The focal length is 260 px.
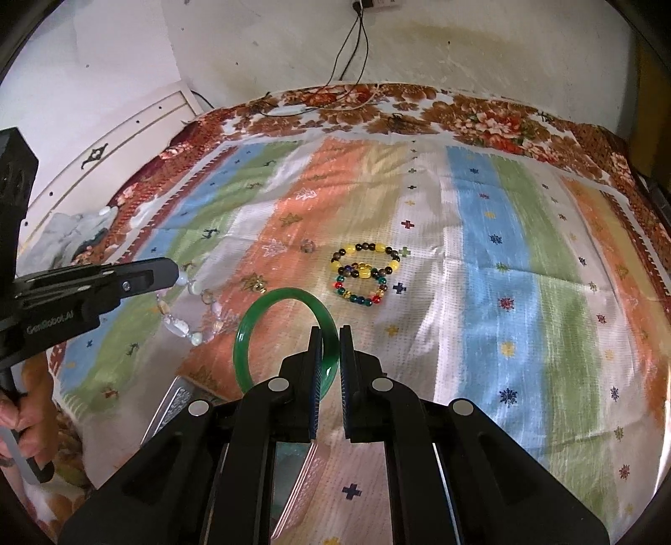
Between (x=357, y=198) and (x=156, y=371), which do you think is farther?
(x=357, y=198)

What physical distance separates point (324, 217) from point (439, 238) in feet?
0.60

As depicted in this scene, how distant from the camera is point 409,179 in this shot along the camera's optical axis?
1.497 feet

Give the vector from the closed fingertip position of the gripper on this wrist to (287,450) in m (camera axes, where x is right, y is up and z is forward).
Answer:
(-0.033, -0.082, 0.013)

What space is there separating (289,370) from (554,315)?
1.125 ft

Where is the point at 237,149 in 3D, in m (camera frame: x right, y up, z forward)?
(-0.304, 0.392, 0.695)

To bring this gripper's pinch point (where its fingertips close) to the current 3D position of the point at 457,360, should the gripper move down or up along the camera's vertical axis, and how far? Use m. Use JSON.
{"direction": "down", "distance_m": 0.053}

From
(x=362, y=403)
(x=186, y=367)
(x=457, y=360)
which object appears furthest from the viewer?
(x=186, y=367)

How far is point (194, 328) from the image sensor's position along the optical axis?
0.29 meters

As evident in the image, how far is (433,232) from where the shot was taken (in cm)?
35.2

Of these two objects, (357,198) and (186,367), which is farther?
(357,198)

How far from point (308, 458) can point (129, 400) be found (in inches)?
10.59

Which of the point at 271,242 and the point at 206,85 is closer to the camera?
the point at 271,242

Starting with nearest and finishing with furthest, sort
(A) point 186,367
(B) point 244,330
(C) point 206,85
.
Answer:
1. (B) point 244,330
2. (A) point 186,367
3. (C) point 206,85

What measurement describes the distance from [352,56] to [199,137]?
0.67m

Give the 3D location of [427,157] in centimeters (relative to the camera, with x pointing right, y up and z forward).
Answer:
(20.8, 26.4, 51.1)

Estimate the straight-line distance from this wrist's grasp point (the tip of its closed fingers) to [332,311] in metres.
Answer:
0.17

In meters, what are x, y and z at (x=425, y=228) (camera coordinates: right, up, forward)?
(0.134, 0.068, 0.360)

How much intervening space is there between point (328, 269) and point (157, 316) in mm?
265

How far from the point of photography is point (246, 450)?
0.166ft

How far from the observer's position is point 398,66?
2.300ft

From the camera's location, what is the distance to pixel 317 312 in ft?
0.42

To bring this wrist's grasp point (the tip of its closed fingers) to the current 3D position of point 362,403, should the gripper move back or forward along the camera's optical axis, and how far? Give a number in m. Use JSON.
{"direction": "back", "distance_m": 0.056}

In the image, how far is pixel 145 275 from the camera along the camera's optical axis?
119 millimetres

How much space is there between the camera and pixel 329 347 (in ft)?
0.39

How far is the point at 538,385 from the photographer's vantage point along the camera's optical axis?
0.20m

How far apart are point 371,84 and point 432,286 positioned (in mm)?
876
